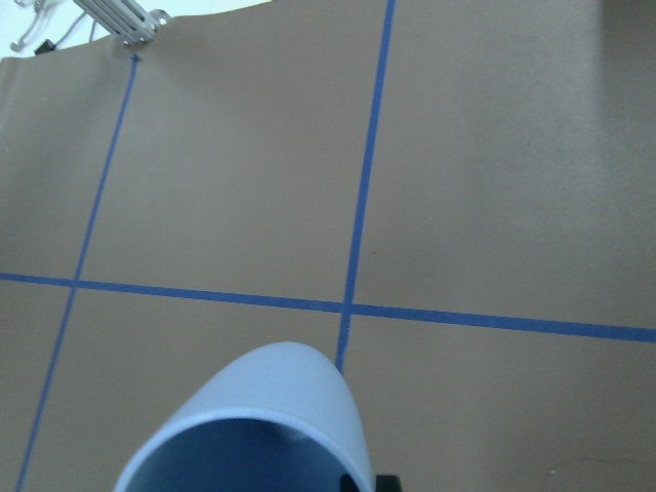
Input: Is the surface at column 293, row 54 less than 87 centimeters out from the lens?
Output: yes
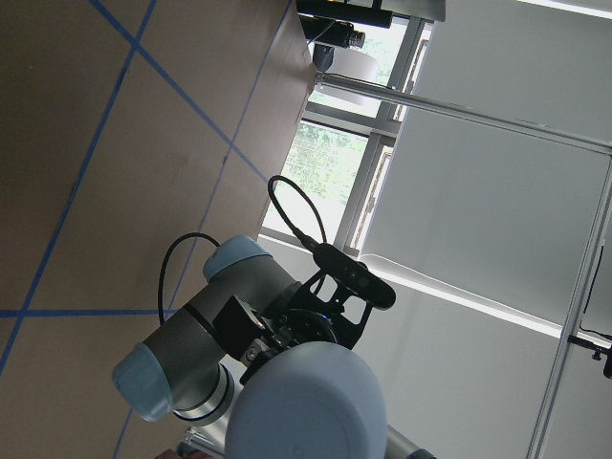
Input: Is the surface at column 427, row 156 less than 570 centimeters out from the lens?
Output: yes
